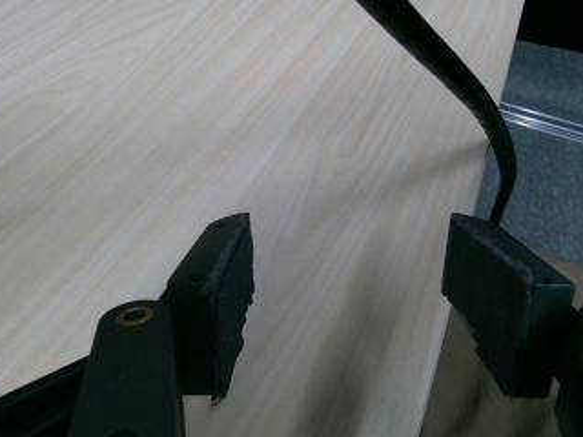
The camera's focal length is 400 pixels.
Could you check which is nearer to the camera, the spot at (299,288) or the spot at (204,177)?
spot at (299,288)
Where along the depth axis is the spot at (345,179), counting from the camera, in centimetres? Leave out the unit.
20.0
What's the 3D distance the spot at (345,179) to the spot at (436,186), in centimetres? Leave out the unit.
4.6
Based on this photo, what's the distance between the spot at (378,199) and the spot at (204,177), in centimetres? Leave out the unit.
8.7
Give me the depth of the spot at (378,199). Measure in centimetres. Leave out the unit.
19.2
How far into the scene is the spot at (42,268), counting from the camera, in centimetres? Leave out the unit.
17.4
